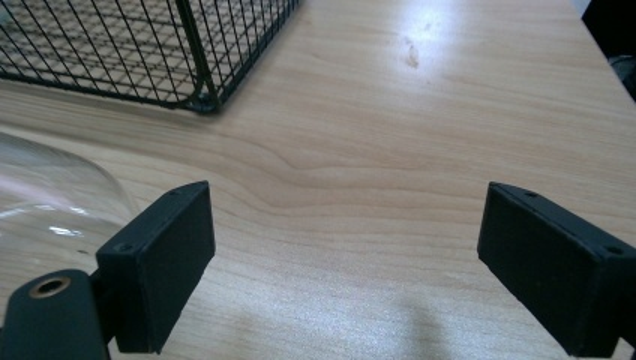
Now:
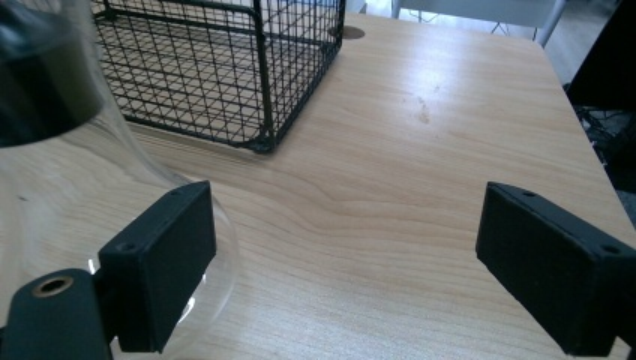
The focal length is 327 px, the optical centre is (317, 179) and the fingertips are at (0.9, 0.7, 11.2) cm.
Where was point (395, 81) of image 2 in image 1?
[376, 21]
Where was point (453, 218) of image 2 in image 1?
[451, 182]
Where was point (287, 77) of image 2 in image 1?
[229, 22]
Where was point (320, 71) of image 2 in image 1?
[281, 14]
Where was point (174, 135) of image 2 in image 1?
[94, 99]
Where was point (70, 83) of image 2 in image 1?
out of view
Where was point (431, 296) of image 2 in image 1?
[423, 291]
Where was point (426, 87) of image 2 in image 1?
[415, 25]
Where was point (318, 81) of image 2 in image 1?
[280, 26]
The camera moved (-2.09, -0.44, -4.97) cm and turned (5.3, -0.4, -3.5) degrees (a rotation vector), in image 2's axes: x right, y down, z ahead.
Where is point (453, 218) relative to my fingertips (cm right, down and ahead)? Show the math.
Match in image 1: (451, 182)
Lens distortion: small
Without the rotation = (451, 182) rotated by (-5.3, 0.4, 3.5) degrees = (453, 221)
Disparity in y = 221 − 218 = 3 px, too small to triangulate
Depth ≈ 20.9 cm
Right of the camera = (x − centre x) × depth / focal length = (453 − 317) × 20.9 / 327 = 8.7 cm
Down from the camera = (y − centre y) × depth / focal length = (218 − 179) × 20.9 / 327 = 2.5 cm
From the fingertips = (right, down, depth) − fingertips = (8.7, 2.5, 20.9) − (0.9, 0.7, 11.2) = (7.8, 1.8, 9.7) cm
Between the fingers? no
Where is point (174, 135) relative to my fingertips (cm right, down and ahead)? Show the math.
Match in image 1: (94, 99)
Lens distortion: small
Without the rotation = (94, 99) rotated by (-5.3, 0.4, 3.5) degrees = (106, 118)
Disparity in x = 106 − 174 = -68 px
Pixels from centre = 106 − 317 = -211 px
Depth = (focal length × move right − pixels from centre × move ahead) / disparity = (327 × (-2.09) − (-211) × (-4.97)) / (-68) = (-683.43 − 1048.67) / (-68) = -1732.1 / (-68) = 25.5 cm
Right of the camera = (x − centre x) × depth / focal length = (174 − 317) × 25.5 / 327 = -11.2 cm
Down from the camera = (y − centre y) × depth / focal length = (135 − 179) × 25.5 / 327 = -3.4 cm
From the fingertips = (right, down, depth) − fingertips = (-11.2, -3.4, 25.5) − (0.9, 0.7, 11.2) = (-12.1, -4.1, 14.3) cm
Between the fingers? no
